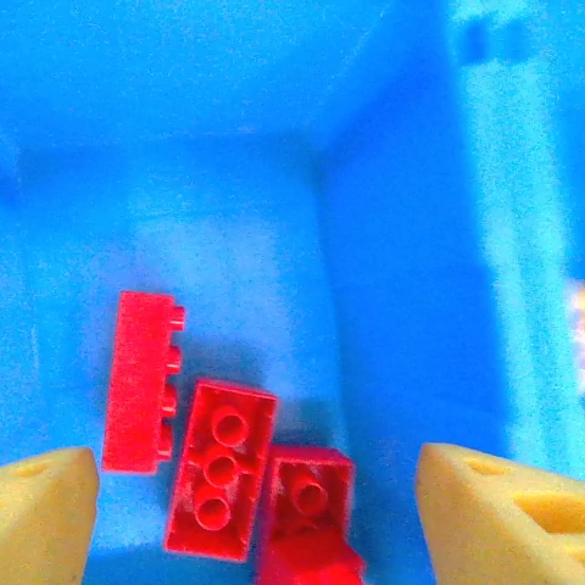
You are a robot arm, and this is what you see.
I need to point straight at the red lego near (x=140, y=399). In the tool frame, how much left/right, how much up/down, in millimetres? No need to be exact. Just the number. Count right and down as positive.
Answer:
[-40, +34]
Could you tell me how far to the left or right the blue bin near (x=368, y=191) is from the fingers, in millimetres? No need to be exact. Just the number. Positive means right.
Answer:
+39
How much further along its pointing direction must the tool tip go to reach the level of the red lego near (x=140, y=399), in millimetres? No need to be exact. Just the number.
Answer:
66
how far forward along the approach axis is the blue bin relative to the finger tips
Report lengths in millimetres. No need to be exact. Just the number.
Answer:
94
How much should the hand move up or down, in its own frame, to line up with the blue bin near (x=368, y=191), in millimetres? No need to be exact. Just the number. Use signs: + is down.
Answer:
-32
